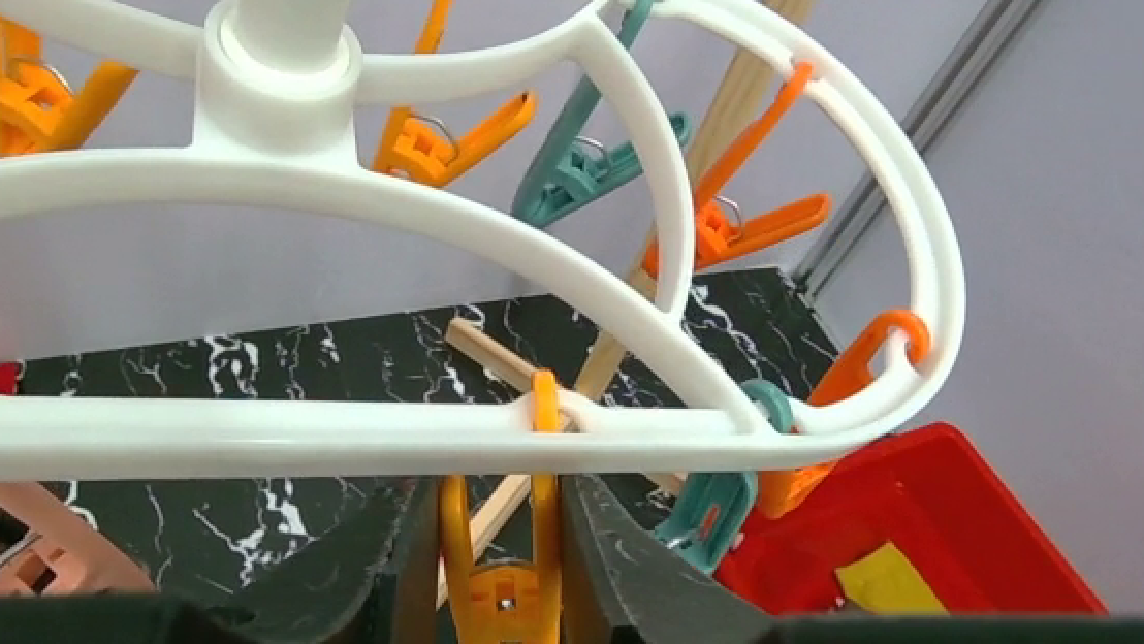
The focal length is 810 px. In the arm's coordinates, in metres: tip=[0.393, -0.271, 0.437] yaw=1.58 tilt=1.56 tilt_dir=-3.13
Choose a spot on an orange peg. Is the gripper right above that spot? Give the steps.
Orange peg: pixel (500, 599)
Where the gripper would land: (506, 479)
Gap right in the image ≈ -0.001 m
Gap up in the image ≈ -0.024 m
Image right, in the arm's axes = (cos(yaw), sin(yaw)) = (cos(1.58), sin(1.58)) = (-0.009, 1.000)
Image up, in the arm's axes = (-sin(yaw), cos(yaw)) = (-1.000, -0.009)
Move = gap right * image right + gap up * image up = -0.001 * (-0.009, 1.000) + (-0.024) * (-1.000, -0.009) = (0.024, -0.001) m
New position = tip + move = (0.393, -0.271) + (0.024, -0.001) = (0.417, -0.272) m
Distance to move = sqrt(0.024^2 + (-0.001)^2) = 0.024 m
Lined up (within 0.02 m)? 0.024 >= 0.02, so no
